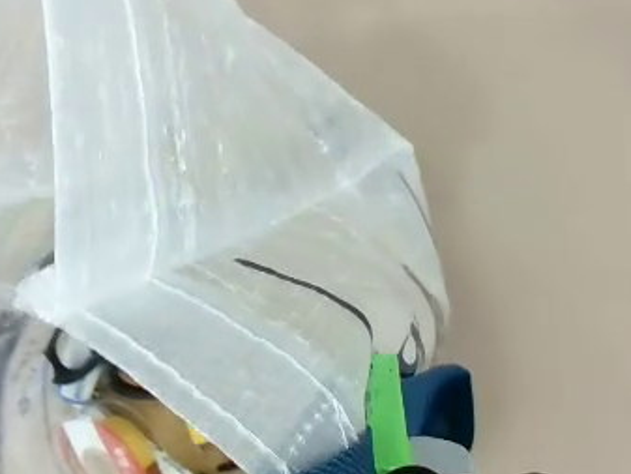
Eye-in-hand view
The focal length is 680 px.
Question: In this picture, how far from the camera is the surface at (542, 248) (centimeters)? Format: JSON
Answer: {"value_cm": 36.5}

Question: What's the distance to the surface at (592, 38) from the camera position (centimeters)? Format: JSON
Answer: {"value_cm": 34.9}

Question: The surface at (536, 298) is how far from the surface at (603, 321) (centimeters)? Format: JSON
Answer: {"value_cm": 4.3}

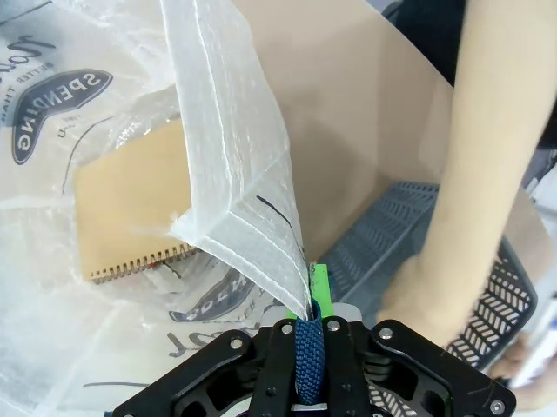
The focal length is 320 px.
Question: In this picture, how far from the camera is the surface at (370, 221) (centimeters)? Format: JSON
Answer: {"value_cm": 33.6}

Question: What's the distance to the surface at (324, 364) from the camera position (centimeters)? Format: JSON
Answer: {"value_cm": 8.9}

Question: The surface at (139, 200) is how far from the surface at (288, 52) (centimeters)? Format: JSON
Answer: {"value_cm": 25.4}

